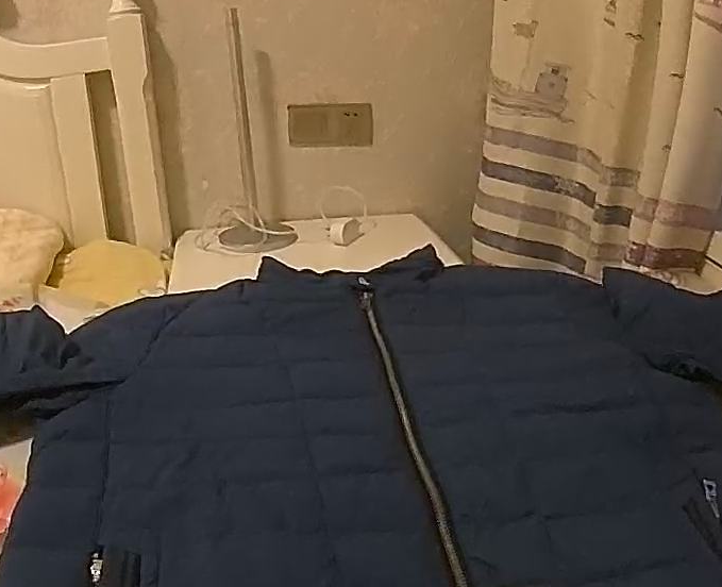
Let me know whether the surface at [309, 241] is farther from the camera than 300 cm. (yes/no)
No.

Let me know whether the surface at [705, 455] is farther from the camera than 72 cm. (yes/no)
No.

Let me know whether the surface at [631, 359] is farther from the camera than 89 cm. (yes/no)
No.

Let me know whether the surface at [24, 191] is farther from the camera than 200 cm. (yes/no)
No.

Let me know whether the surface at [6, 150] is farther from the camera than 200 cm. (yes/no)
No.

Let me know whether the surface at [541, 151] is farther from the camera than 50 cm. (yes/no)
Yes.

